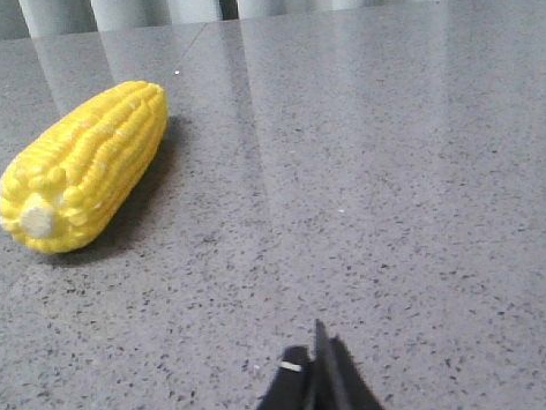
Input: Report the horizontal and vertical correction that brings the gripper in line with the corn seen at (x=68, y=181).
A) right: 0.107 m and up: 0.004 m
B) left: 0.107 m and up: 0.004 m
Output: B) left: 0.107 m and up: 0.004 m
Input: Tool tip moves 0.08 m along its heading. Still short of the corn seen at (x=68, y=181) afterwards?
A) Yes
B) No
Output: A) Yes
